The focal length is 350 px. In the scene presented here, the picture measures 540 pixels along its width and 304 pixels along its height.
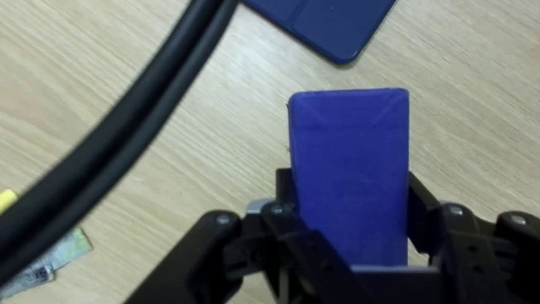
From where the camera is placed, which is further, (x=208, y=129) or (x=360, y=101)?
(x=208, y=129)

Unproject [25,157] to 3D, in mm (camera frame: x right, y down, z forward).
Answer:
(-231, 6, 335)

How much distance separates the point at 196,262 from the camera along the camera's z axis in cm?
9.5

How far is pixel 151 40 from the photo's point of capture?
1.067 feet

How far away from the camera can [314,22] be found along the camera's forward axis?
30.9 centimetres

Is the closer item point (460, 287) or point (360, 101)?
point (460, 287)

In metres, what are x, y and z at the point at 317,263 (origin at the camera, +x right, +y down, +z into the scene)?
(0.012, 0.029, 0.089)

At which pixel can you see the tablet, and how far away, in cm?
[338,15], 30.8 cm

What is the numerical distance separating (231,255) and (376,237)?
72mm

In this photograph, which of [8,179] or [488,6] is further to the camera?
[8,179]

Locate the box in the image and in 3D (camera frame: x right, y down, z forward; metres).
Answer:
(350,165), at (0.035, 0.006, 0.149)

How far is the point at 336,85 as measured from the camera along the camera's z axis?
0.319m

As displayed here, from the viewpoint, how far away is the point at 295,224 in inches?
4.47

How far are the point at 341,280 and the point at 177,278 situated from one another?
0.136 feet

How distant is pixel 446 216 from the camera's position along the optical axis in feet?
0.393

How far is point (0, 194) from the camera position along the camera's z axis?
338 millimetres

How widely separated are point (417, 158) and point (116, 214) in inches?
11.30

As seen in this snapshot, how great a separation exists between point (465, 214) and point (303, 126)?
0.070 m

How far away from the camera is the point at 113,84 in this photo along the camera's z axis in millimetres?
328
